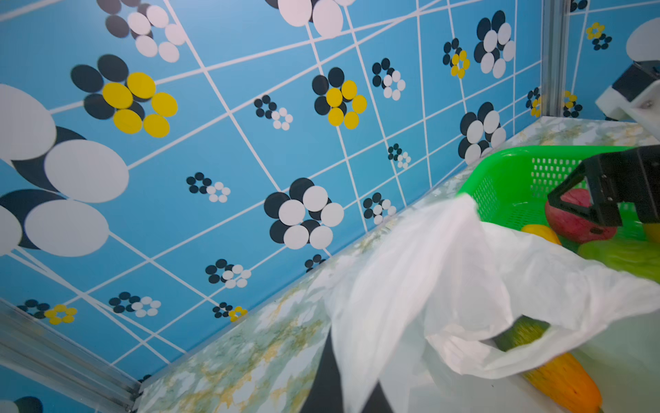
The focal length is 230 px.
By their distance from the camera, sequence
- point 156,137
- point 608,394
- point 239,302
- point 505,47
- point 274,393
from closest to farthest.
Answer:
1. point 608,394
2. point 274,393
3. point 156,137
4. point 239,302
5. point 505,47

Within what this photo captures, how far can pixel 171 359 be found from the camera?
484 millimetres

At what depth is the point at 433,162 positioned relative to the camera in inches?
22.94

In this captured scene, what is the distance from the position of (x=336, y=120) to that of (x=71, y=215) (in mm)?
450

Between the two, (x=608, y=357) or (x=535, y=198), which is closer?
(x=608, y=357)

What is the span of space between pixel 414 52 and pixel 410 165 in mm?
225

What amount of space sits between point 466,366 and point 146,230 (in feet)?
1.642

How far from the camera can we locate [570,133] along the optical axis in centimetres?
53.3

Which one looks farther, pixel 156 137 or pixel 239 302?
pixel 239 302

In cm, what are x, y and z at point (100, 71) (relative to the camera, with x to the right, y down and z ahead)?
(-33.8, -15.5, 31.8)

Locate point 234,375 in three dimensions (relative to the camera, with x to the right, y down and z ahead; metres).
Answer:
(-0.186, 0.289, 0.388)

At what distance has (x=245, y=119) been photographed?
403 mm

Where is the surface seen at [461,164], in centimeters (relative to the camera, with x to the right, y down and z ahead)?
(31.1, -6.8, 61.6)

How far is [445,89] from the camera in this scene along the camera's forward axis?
532mm

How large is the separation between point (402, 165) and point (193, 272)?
19.31 inches

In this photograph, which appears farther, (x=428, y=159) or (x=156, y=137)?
(x=428, y=159)

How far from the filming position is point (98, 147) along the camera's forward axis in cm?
34.2

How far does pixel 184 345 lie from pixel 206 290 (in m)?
0.128

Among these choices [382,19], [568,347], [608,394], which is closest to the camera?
[568,347]

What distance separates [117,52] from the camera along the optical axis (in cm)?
31.9

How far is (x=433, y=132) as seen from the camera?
556 mm

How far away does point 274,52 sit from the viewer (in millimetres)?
388

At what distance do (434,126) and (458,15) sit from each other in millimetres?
213
